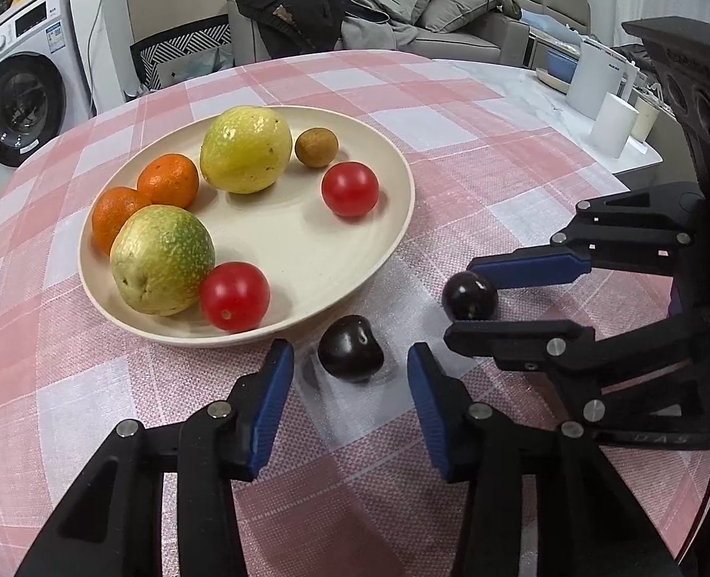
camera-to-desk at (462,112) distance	12.9 inches
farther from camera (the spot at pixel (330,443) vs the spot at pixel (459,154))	The spot at pixel (459,154)
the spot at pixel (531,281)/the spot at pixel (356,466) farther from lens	The spot at pixel (531,281)
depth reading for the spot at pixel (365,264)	6.6 inches
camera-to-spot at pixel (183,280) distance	5.0 inches
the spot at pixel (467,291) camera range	5.6 inches
